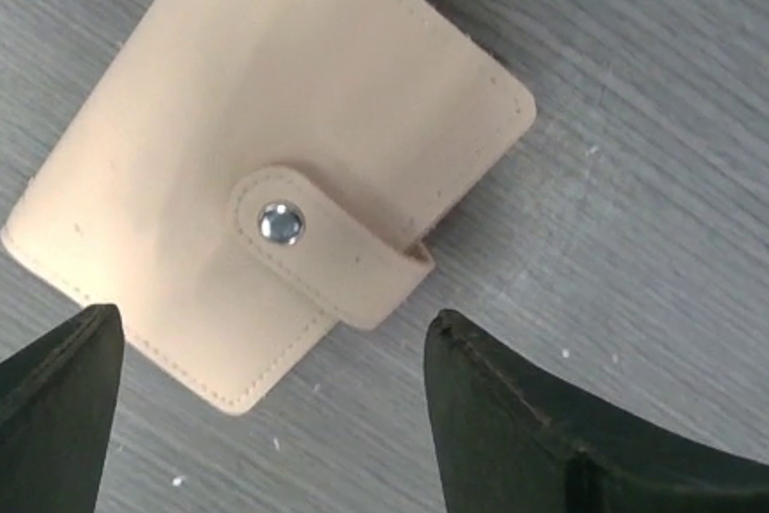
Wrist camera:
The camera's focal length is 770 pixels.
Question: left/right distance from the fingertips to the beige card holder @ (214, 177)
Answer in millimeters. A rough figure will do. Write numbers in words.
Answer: Left by twelve millimetres.

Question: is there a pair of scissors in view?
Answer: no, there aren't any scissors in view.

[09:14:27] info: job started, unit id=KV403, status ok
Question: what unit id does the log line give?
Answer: the unit id is KV403.

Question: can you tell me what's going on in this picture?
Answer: a beige wallet-like item with a snap strap lies on a grey wood-grain surface, with two dark gripper fingers reaching in from the bottom.

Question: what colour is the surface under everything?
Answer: the surface is grey.

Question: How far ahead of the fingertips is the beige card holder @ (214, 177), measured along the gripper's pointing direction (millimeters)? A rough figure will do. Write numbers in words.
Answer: Thirty-four millimetres.

